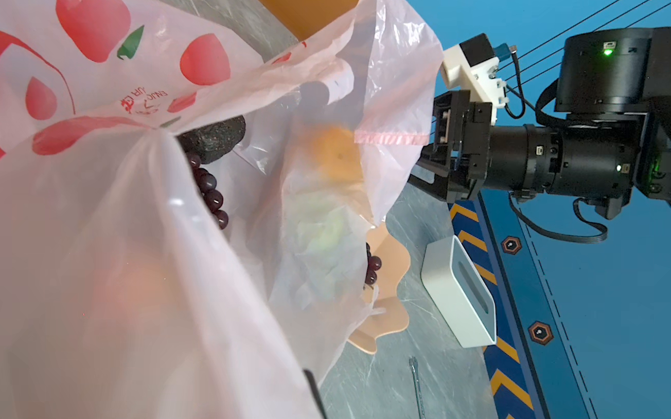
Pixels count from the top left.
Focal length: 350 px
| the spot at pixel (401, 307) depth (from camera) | 48.7 centimeters |
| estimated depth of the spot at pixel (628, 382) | 71.7 centimeters |
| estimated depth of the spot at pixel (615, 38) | 28.2 centimeters |
